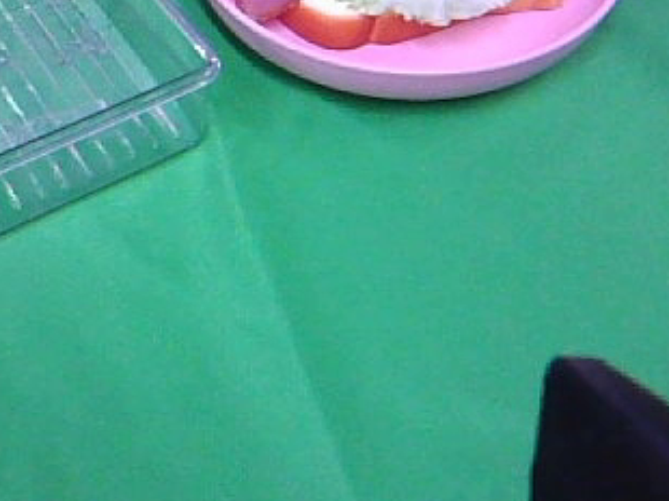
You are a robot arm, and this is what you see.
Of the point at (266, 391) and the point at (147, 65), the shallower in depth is the point at (266, 391).
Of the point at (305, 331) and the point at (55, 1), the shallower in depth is the point at (305, 331).
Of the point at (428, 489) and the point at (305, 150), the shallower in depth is the point at (428, 489).
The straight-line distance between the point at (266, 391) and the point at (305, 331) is three centimetres.
